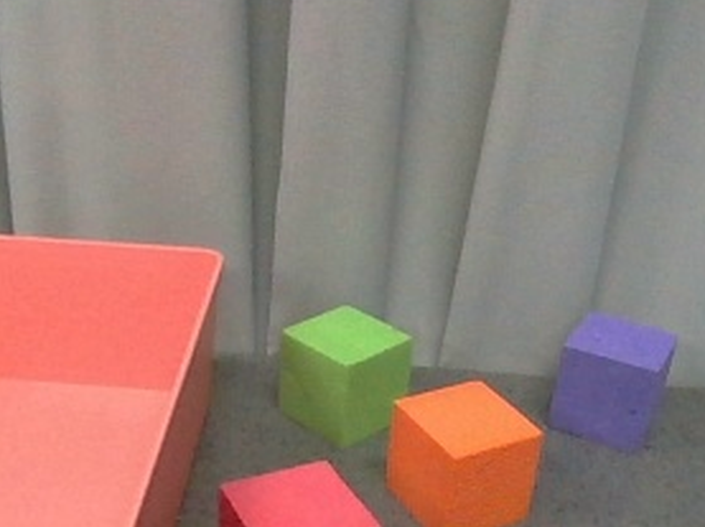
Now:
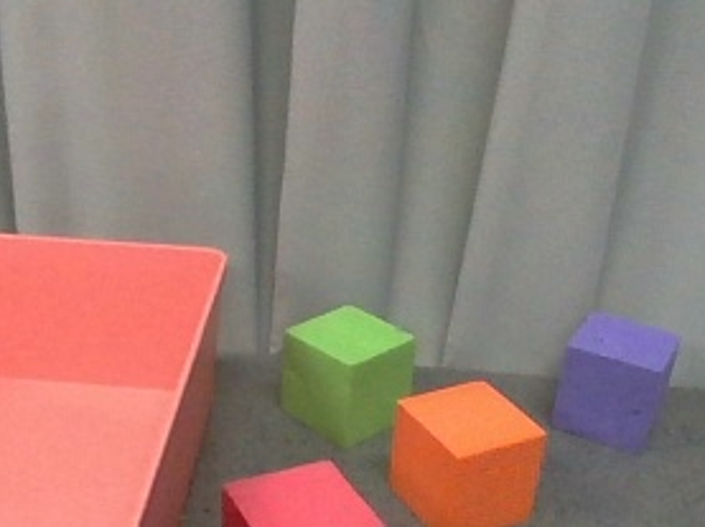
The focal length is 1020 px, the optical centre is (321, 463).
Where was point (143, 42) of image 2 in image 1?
[139, 42]
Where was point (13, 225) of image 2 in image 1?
[10, 226]
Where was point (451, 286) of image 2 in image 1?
[448, 286]
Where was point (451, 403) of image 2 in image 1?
[448, 403]
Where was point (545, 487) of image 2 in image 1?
[542, 487]
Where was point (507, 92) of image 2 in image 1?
[503, 92]
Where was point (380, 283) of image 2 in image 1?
[377, 283]
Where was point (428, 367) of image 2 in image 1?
[425, 367]
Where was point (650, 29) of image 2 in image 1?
[646, 28]
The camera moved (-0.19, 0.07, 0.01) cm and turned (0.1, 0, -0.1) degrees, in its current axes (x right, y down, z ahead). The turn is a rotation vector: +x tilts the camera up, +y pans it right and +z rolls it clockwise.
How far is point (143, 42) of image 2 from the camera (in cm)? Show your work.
Match in image 1: (139, 42)
Lens distortion: small
Without the rotation = (139, 42) rotated by (-0.1, 0, 0.1) degrees = (140, 44)
Parallax in x = 140 - 143 = -3 px, too small to triangulate
Depth by eye: about 62.8 cm
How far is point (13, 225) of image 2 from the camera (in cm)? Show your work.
Match in image 1: (10, 226)
Lens distortion: small
Without the rotation = (10, 226) rotated by (-0.1, 0, 0.1) degrees = (11, 227)
Parallax in x = 11 - 13 = -2 px, too small to triangulate
Depth by eye: about 72.0 cm
